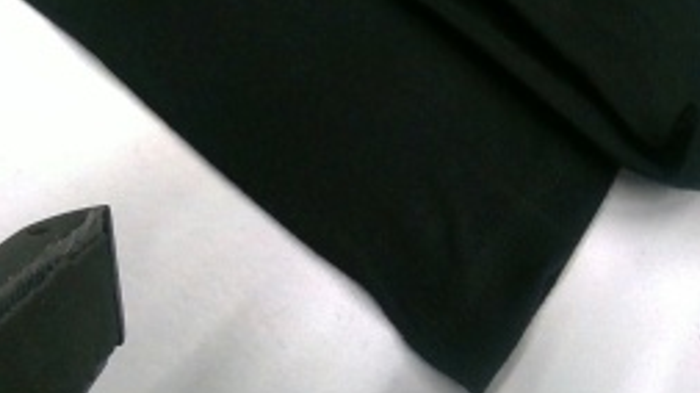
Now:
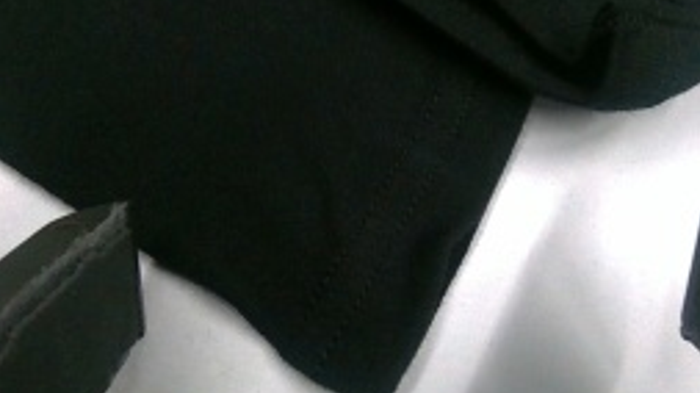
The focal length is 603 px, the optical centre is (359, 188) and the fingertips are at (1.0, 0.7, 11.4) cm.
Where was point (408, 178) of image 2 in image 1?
[515, 220]
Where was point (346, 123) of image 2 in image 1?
[469, 170]
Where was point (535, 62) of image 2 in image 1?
[625, 142]
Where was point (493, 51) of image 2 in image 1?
[592, 129]
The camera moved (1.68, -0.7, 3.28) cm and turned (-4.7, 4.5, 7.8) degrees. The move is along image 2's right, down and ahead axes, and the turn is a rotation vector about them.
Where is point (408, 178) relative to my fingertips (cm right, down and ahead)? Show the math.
Match in image 1: (515, 220)
Lens distortion: small
Corrected for the turn = (515, 220) rotated by (4.7, -4.5, -7.8) degrees = (465, 153)
Parallax in x = 465 - 408 = 57 px
Pixels from centre = 465 - 359 = 106 px
Depth = (focal length · move right - pixels from centre · move ahead) / parallax = (603 · 1.68 - 106 · 3.28) / 57 = (1013.04 - 347.68) / 57 = 665.36 / 57 = 11.7 cm
Right of the camera = (x - centre x) · depth / focal length = (408 - 359) · 11.7 / 603 = 1.0 cm
Down from the camera = (y - centre y) · depth / focal length = (178 - 188) · 11.7 / 603 = -0.2 cm
From the fingertips = (right, down, depth) - fingertips = (1.0, -0.2, 11.7) - (1.0, 0.7, 11.4) = (0.0, -0.9, 0.3) cm
If I closed now, would that point be between the fingertips? maybe
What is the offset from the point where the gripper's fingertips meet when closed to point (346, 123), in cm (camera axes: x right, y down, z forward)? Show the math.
Match in image 1: (469, 170)
Lens distortion: small
Corrected for the turn = (469, 170) rotated by (4.7, -4.5, -7.8) degrees = (415, 109)
Parallax in x = 415 - 346 = 69 px
Pixels from centre = 415 - 359 = 56 px
Depth = (focal length · move right - pixels from centre · move ahead) / parallax = (603 · 1.68 - 56 · 3.28) / 69 = (1013.04 - 183.68) / 69 = 829.36 / 69 = 12.0 cm
Right of the camera = (x - centre x) · depth / focal length = (346 - 359) · 12.0 / 603 = -0.3 cm
Down from the camera = (y - centre y) · depth / focal length = (123 - 188) · 12.0 / 603 = -1.3 cm
From the fingertips = (right, down, depth) - fingertips = (-0.3, -1.3, 12.0) - (1.0, 0.7, 11.4) = (-1.3, -2.0, 0.6) cm
If I closed now, would that point be between the fingertips? maybe
